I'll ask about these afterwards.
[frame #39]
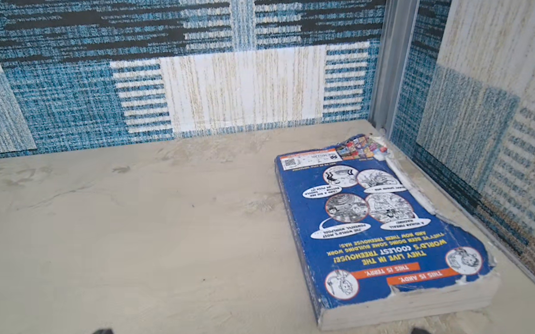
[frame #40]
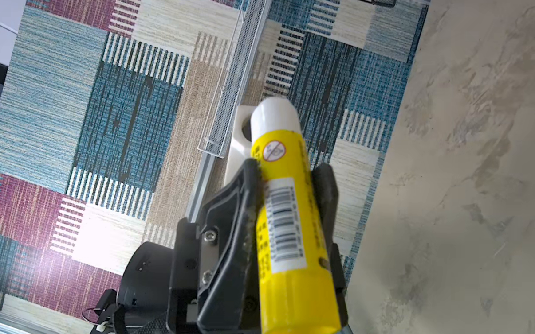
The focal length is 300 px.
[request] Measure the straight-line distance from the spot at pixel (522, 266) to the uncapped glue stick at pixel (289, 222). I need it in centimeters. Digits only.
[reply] 27.3
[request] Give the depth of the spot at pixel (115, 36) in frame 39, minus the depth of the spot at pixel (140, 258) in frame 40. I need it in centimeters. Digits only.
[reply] 18.3
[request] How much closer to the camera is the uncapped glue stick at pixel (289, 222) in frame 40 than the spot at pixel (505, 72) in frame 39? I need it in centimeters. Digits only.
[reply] 20.9
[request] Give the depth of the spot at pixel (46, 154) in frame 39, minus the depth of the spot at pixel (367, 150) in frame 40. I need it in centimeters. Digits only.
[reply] -31.1
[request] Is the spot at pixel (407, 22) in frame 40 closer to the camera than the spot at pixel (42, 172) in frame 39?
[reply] no
